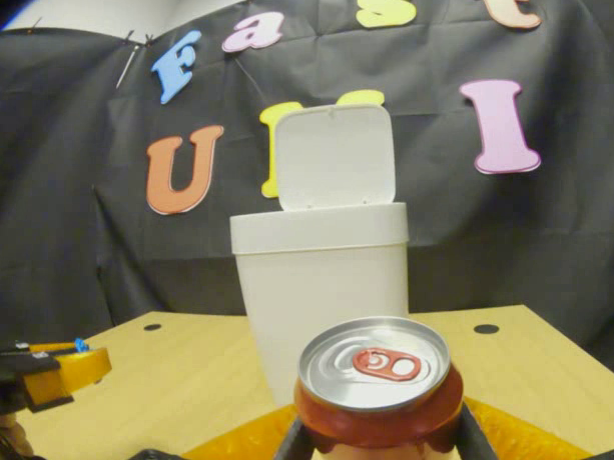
How far is the spot at (x=217, y=197) from me, looking through this camera?
92.3 centimetres
i need the depth for the pop can seen at (x=379, y=408)
8.5 centimetres
How far is the spot at (x=462, y=366) from where the picture was taken?
41.9 centimetres
What distance is the spot at (x=302, y=229) from the camera at?
33.6 centimetres
What's the spatial distance between the pop can seen at (x=379, y=408) and the spot at (x=462, y=366)?
43.8 centimetres
how far between the spot at (x=413, y=387) and the spot at (x=143, y=101)
136.0 centimetres
